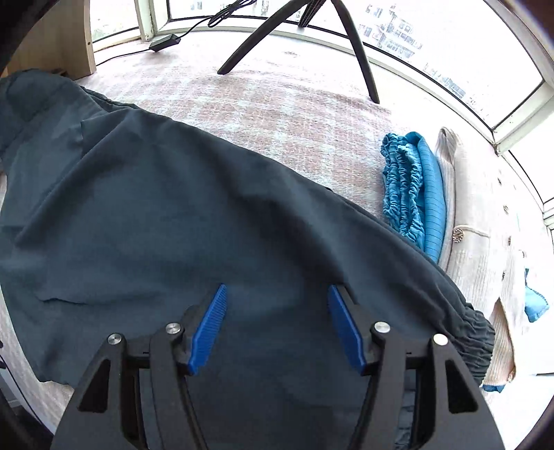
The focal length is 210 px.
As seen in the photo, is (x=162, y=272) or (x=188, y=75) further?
(x=188, y=75)

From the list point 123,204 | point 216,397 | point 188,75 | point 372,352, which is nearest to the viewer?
point 372,352

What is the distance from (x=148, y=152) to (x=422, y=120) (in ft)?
1.69

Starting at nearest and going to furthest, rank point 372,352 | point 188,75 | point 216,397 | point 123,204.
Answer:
point 372,352 → point 216,397 → point 123,204 → point 188,75

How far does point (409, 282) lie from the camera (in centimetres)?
12.8

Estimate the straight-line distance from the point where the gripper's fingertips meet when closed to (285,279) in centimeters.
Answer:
1.1

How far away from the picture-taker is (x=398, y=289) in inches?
5.14

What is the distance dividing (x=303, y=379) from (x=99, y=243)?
18.6cm

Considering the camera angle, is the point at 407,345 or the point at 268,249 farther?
the point at 268,249

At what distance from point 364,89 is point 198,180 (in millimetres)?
389

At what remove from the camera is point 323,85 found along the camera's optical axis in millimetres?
314

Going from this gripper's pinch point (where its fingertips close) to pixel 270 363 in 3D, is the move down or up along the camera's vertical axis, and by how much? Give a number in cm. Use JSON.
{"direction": "down", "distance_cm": 4.9}

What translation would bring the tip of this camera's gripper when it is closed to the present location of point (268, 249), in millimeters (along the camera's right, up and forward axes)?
(-7, 23, 15)

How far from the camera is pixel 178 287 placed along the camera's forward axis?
0.13 meters

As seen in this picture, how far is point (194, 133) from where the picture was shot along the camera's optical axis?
16.9cm

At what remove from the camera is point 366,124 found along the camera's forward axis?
30.0 centimetres

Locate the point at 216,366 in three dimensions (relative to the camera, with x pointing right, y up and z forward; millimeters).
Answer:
(-39, -88, 114)

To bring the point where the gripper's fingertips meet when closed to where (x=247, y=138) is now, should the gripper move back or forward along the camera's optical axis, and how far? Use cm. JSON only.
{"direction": "forward", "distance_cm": 12.4}

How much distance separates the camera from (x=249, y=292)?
13.3cm

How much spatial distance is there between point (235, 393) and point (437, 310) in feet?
0.51

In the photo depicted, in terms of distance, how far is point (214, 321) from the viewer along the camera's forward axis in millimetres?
93

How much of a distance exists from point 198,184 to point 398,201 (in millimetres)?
201

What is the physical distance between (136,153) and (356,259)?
21.1 centimetres

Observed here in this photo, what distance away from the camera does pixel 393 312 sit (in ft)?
0.42

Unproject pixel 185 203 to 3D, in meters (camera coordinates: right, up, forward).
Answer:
(-0.070, 0.021, 0.151)

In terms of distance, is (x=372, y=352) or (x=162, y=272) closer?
(x=372, y=352)

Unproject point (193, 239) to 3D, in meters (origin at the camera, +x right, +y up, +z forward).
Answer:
(-0.059, -0.006, 0.142)
